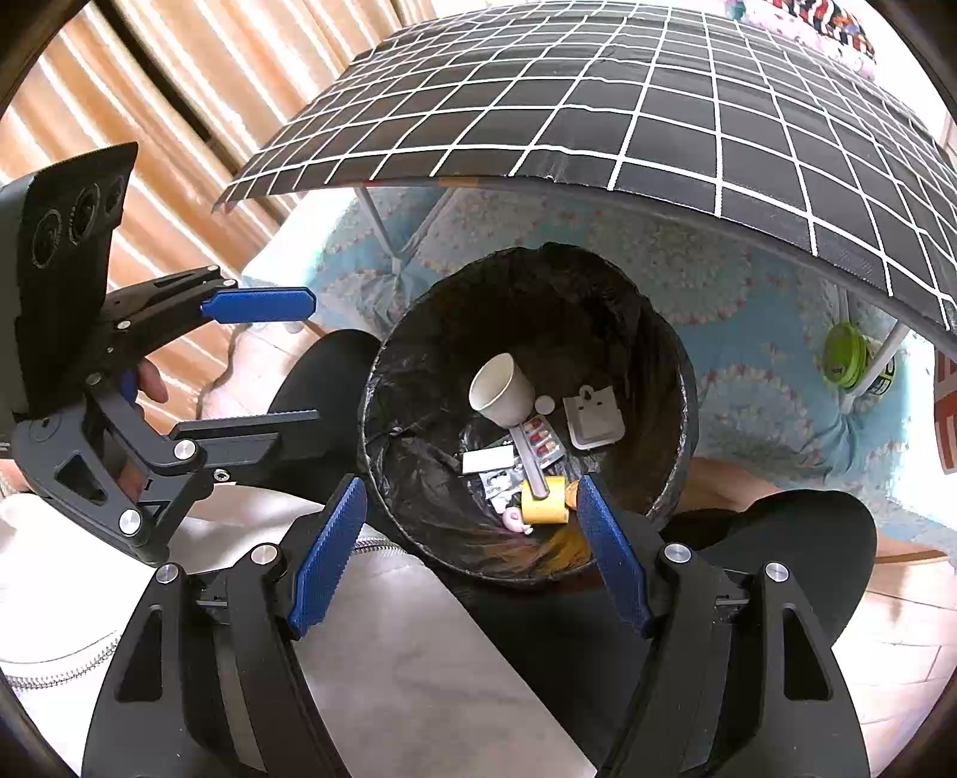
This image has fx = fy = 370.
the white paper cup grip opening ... 2.1 in.
